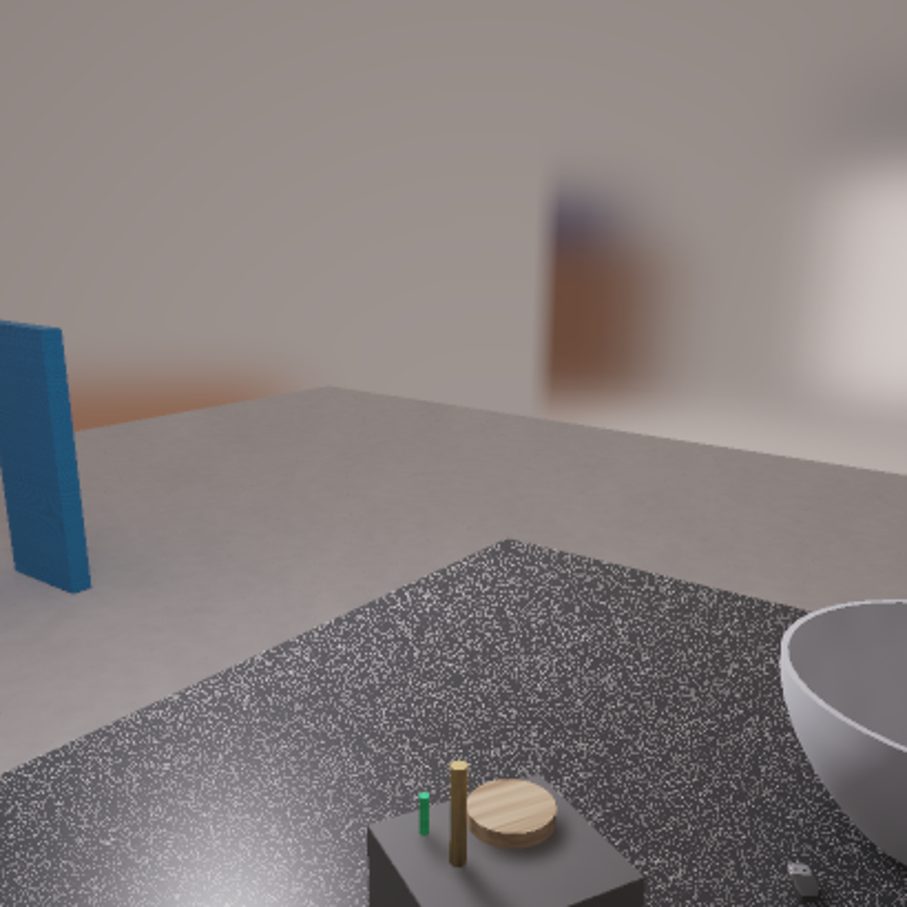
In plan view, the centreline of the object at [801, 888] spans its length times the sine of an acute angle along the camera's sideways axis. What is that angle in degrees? 6
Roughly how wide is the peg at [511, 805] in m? 0.05
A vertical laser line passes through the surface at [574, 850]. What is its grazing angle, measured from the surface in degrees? 90
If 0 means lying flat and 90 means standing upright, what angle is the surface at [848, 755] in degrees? 76
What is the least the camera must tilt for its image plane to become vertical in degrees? 14
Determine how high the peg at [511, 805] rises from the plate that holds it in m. 0.01
